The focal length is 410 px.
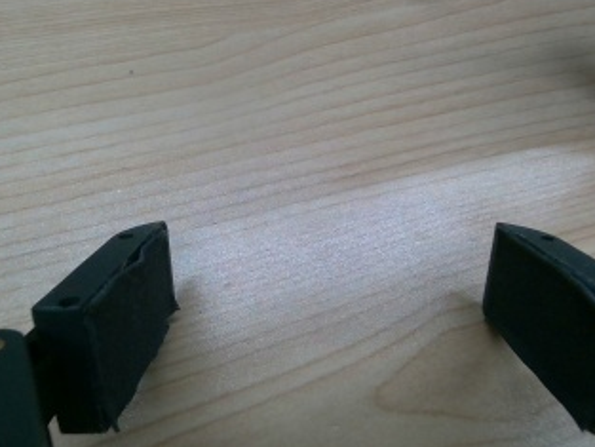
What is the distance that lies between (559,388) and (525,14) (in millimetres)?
147

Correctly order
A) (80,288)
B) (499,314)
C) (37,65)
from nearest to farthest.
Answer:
1. (80,288)
2. (499,314)
3. (37,65)

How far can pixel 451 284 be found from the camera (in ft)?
0.352

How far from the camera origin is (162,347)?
99 mm

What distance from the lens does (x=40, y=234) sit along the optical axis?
111mm

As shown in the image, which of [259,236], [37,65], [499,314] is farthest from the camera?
[37,65]

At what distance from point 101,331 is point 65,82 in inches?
4.40

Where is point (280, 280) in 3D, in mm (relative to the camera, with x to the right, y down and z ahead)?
(-4, 15, 107)

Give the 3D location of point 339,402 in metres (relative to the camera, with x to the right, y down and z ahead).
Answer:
(0.009, 0.040, 0.093)

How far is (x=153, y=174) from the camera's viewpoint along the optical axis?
0.399 feet

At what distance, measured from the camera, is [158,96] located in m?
0.137

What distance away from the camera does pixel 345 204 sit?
118 mm

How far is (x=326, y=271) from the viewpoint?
10.8cm

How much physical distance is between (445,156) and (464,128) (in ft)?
0.046

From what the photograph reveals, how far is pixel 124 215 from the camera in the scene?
115 millimetres

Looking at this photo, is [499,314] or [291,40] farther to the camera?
[291,40]

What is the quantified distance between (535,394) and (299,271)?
0.202 ft

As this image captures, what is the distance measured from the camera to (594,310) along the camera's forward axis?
64 millimetres

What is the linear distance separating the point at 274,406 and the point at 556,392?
55 millimetres

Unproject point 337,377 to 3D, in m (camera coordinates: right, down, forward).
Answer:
(0.009, 0.036, 0.096)

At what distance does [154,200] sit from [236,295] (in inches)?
1.49

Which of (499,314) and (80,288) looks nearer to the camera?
(80,288)

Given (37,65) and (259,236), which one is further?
(37,65)
